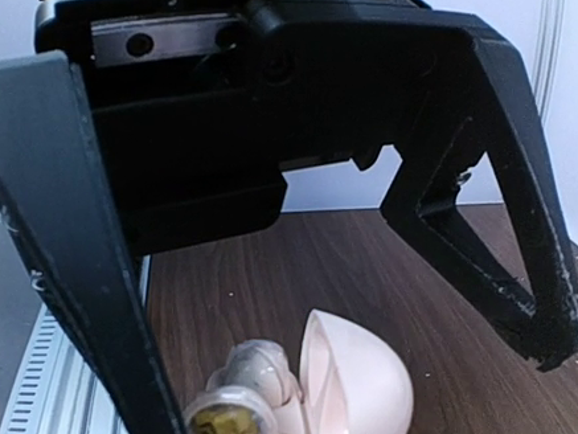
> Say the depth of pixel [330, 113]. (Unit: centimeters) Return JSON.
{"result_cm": 11.0}
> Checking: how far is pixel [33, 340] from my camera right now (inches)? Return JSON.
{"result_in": 16.6}
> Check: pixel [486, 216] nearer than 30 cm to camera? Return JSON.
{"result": false}
